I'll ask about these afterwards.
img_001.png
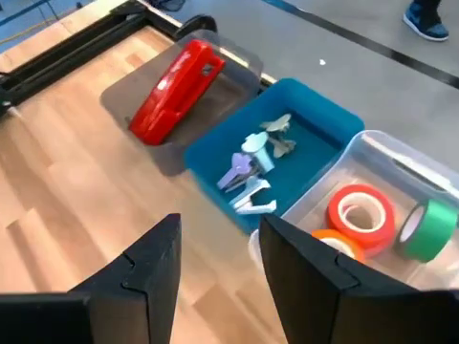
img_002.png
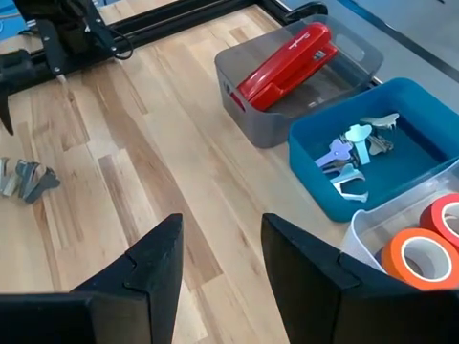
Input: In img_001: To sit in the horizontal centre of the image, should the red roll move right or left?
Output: left
